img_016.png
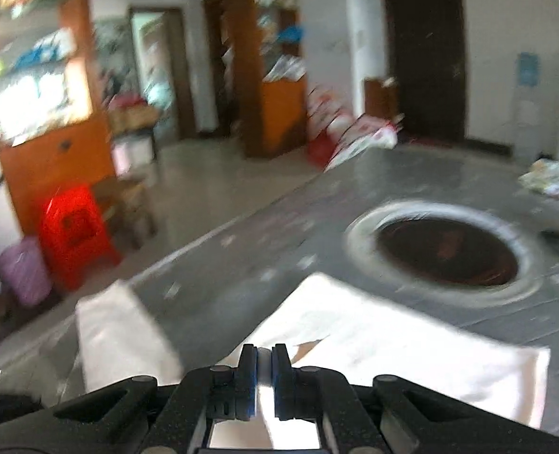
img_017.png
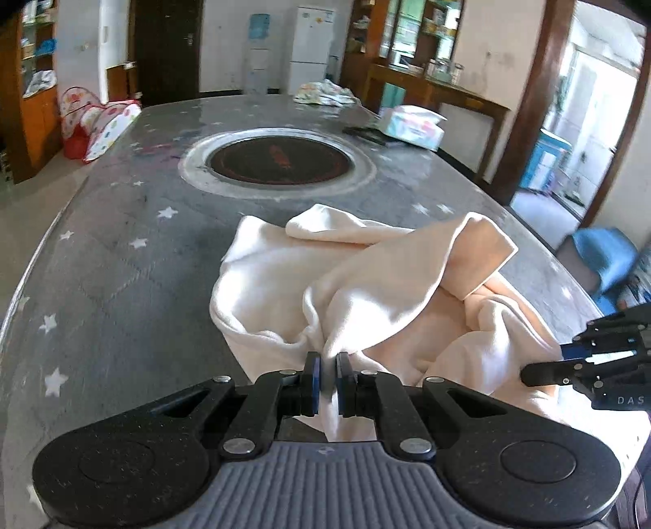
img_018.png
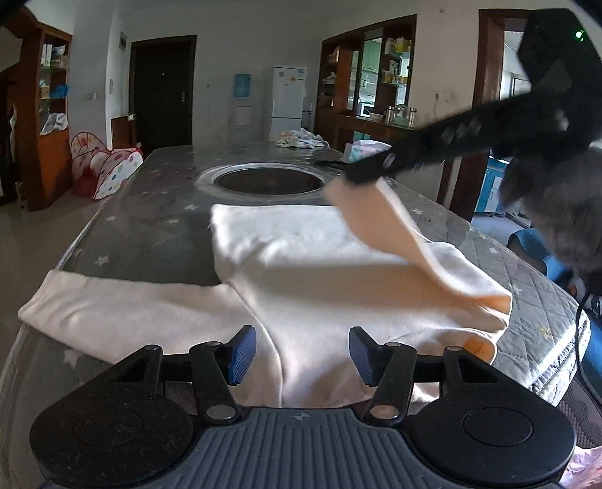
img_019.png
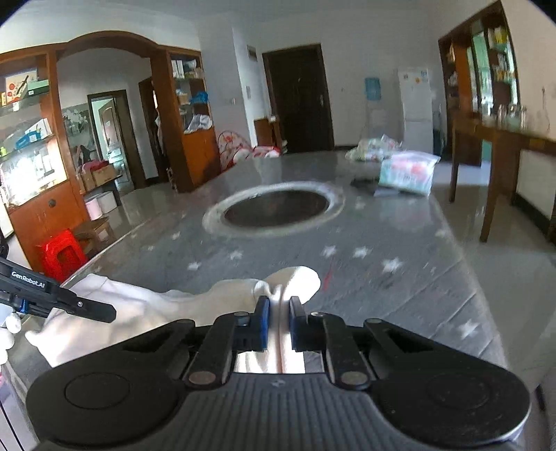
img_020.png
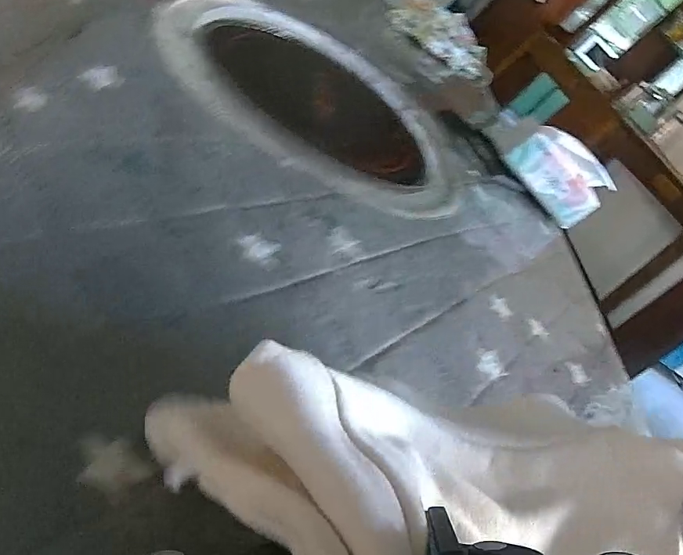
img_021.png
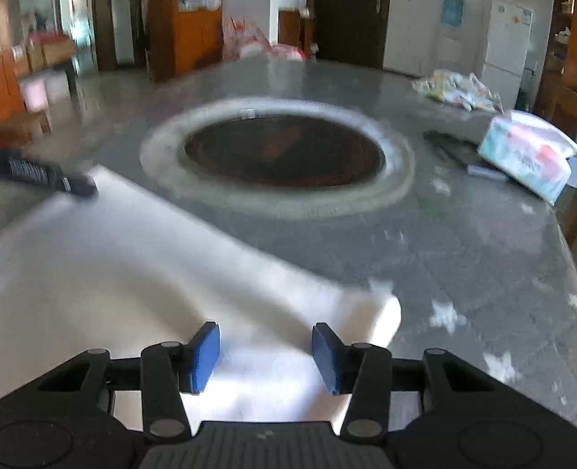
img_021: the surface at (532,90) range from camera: 2.85 m
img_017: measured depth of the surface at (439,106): 2.22 m
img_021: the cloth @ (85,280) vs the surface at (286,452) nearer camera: the surface at (286,452)
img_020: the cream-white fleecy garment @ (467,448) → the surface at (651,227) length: 2.41 m
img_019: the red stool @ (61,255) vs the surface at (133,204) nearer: the red stool @ (61,255)
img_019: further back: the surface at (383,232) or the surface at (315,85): the surface at (315,85)
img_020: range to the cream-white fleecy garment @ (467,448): 0.19 m
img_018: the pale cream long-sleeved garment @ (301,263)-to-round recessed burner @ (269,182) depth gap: 0.28 m
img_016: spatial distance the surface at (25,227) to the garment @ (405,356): 1.99 m
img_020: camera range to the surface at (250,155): 0.36 m
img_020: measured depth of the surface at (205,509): 0.19 m
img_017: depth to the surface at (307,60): 3.05 m
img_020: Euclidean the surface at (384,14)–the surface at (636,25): 3.50 m
